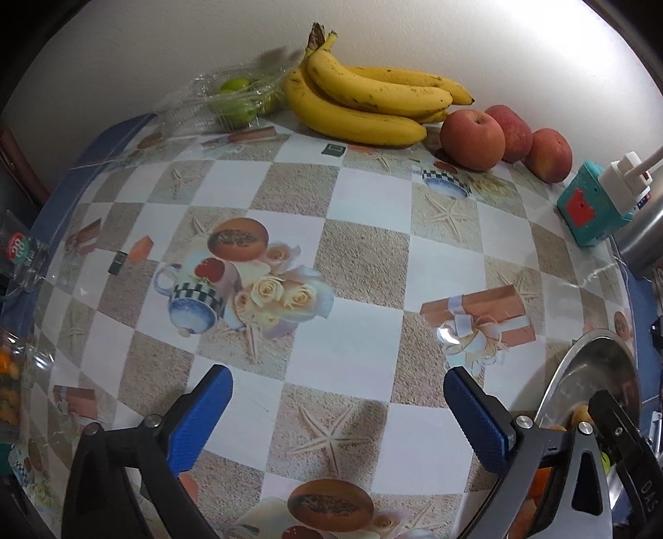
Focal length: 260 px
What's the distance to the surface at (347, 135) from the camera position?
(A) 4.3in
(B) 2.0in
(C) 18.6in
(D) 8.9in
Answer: D
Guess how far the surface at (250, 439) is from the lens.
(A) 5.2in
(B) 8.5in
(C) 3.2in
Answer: A
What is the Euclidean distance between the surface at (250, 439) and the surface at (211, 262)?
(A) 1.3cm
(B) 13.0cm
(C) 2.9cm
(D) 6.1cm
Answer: B
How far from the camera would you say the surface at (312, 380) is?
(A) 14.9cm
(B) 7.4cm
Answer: A
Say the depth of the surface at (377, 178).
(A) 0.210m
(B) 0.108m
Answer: A
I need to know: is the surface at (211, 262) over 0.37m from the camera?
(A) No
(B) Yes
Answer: A
